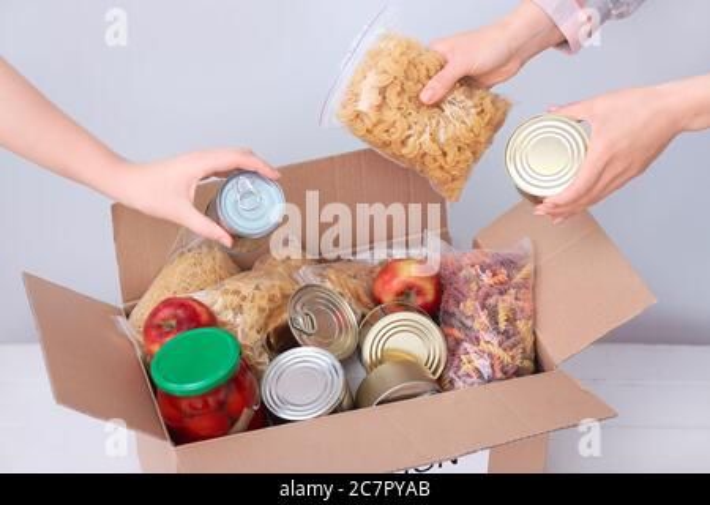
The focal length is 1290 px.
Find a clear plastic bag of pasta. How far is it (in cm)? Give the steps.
Position in the image: (403, 112)
Edge pixels: (347, 57), (477, 160)
Apparent span = √((477 − 347)² + (160 − 57)²) = 166 px
Physical span ≈ 16.6 cm
Depth = focal length × physical span / apparent span = 1290 × 16.6 / 166 = 129.0 cm
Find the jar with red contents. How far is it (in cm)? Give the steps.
Position in the image: (205, 387)
Edge pixels: (175, 336), (234, 433)
Apparent span = √((234 − 175)² + (433 − 336)²) = 114 px
Physical span ≈ 10.1 cm
Depth = focal length × physical span / apparent span = 1290 × 10.1 / 114 = 114.3 cm
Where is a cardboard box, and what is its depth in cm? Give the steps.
Position in the image: (357, 434)
Edge pixels: (44, 359), (650, 302)
Apparent span = √((650 − 44)² + (359 − 302)²) = 609 px
Physical span ≈ 56.6 cm
Depth = focal length × physical span / apparent span = 1290 × 56.6 / 609 = 119.9 cm
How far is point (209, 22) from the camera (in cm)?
156.5
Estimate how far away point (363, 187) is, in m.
1.386
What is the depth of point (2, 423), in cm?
144.6
